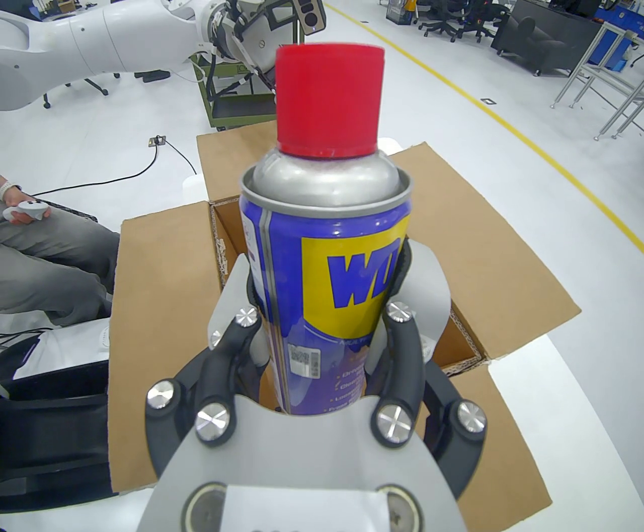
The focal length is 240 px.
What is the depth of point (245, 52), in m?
0.291
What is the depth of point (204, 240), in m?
0.301
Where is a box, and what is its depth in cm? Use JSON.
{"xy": [177, 257], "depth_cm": 28.6}
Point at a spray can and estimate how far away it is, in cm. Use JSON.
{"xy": [325, 205], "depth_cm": 7.0}
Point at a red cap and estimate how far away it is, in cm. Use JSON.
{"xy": [329, 87], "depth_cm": 6.4}
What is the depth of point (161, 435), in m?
0.062
